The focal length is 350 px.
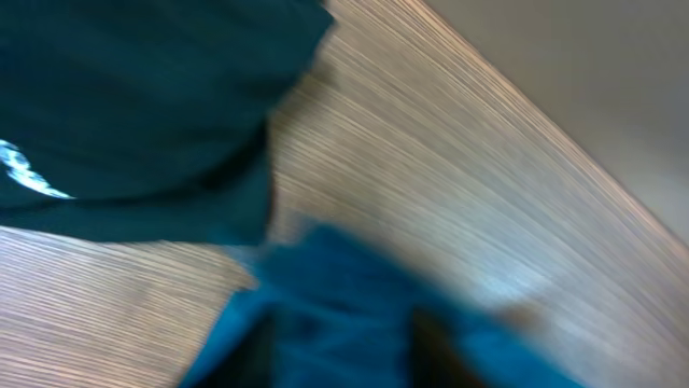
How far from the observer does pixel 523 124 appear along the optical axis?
332 mm

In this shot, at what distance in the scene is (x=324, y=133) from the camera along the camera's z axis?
25.8cm

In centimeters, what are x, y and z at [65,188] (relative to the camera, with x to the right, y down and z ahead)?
(-11.6, -0.3, 14.4)

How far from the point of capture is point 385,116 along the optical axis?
27.6 cm

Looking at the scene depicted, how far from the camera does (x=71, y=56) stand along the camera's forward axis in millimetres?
119

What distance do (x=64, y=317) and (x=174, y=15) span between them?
0.626 feet

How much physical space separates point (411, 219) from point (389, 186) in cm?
3.5

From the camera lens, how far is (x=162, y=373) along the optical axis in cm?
23.0

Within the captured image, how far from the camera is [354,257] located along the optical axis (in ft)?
0.908

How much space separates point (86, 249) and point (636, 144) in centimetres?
44.0

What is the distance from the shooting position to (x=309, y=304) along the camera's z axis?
26.6 centimetres

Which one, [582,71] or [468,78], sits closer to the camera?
[582,71]

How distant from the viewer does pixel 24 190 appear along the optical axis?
14.8cm

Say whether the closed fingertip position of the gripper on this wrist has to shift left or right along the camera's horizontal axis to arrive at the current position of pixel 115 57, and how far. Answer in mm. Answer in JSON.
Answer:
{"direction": "left", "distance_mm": 81}

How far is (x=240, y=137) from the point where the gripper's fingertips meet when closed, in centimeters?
11.4

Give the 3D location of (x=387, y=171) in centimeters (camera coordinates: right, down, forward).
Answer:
(3.4, -1.8, 28.1)

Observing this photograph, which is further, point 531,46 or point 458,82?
point 458,82

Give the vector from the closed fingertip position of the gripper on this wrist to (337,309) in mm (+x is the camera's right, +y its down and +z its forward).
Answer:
(-5, 57, 181)

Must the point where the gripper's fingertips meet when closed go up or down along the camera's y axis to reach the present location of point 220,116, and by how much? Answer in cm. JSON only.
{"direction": "up", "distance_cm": 6.9}

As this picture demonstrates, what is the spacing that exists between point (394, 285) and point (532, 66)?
21.5cm

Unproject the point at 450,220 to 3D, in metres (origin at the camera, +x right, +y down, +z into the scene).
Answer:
(0.094, 0.023, 0.309)

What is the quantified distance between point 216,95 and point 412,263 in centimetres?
21.3

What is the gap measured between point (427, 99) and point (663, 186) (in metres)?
0.275

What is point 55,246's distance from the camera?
0.202m

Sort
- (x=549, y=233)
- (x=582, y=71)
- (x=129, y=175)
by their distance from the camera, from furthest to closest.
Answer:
(x=549, y=233) → (x=582, y=71) → (x=129, y=175)

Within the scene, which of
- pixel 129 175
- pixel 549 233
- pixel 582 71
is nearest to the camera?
pixel 129 175
